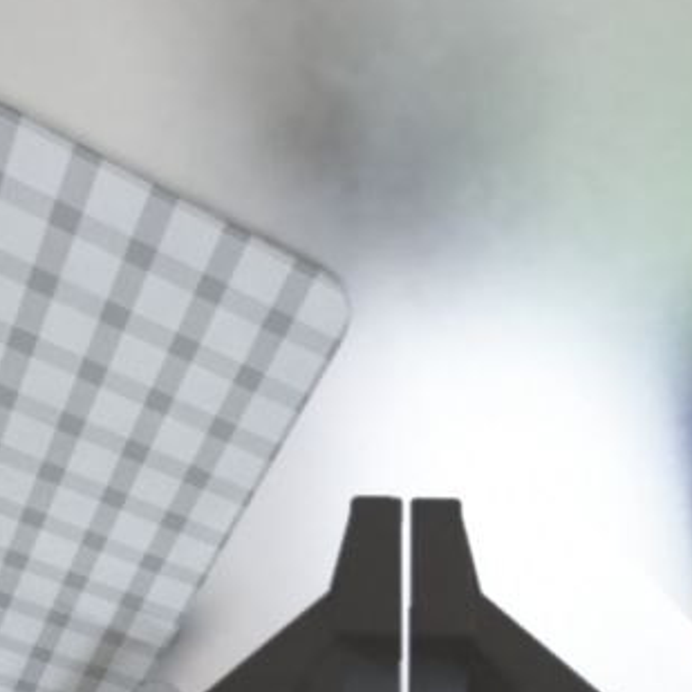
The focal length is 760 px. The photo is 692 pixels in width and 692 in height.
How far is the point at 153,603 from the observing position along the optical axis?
0.226 meters

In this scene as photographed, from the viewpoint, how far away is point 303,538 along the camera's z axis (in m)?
0.217

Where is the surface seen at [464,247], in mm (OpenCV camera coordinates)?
(28, -22, 179)

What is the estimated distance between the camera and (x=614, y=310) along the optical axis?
18.4 cm

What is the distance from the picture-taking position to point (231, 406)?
0.196 metres

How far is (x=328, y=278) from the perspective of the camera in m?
0.181

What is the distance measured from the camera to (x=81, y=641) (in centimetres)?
23.3

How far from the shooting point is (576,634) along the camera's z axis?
22.9cm

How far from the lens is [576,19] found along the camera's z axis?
0.520 feet

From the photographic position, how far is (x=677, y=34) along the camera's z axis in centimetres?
15.8
